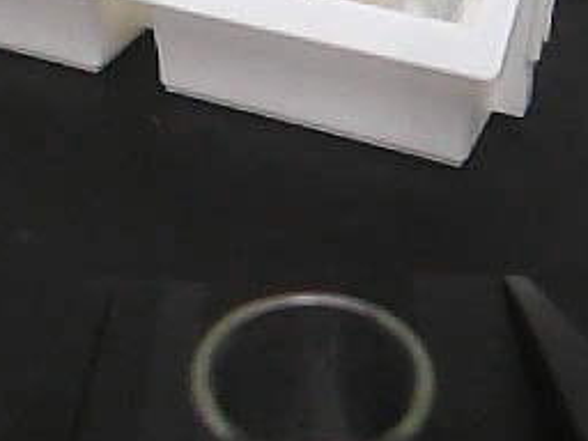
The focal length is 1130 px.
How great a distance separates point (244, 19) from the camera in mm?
396

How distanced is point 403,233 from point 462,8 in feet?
0.395

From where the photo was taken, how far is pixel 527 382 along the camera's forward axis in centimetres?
10.5

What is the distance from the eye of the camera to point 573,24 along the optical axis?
0.519m

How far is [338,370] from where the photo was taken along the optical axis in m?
0.101

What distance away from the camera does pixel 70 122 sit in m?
0.437

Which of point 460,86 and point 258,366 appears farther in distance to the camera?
point 460,86

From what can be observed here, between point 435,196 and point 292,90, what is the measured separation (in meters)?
0.068

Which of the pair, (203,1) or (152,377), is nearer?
(152,377)

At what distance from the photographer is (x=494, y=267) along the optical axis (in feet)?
1.242

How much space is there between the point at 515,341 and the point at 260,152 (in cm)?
32.0

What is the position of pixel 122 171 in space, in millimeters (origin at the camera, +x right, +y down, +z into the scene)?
(-62, -18, 413)

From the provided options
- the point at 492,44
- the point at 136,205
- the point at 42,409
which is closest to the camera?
the point at 42,409

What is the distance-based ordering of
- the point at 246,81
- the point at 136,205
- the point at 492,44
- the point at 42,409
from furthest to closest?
the point at 246,81 > the point at 136,205 > the point at 492,44 > the point at 42,409

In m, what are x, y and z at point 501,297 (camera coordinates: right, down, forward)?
(0.021, 0.007, 0.115)

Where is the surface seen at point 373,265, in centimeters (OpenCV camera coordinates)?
(2.6, 1.4, 37.8)

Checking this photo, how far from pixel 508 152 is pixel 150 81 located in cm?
14.7

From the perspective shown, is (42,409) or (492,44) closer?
(42,409)

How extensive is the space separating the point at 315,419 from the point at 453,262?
0.287 m

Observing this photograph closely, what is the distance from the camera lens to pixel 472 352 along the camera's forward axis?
108mm

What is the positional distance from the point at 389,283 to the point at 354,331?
0.891 feet

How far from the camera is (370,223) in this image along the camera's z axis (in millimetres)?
395

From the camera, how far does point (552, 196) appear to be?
1.349ft
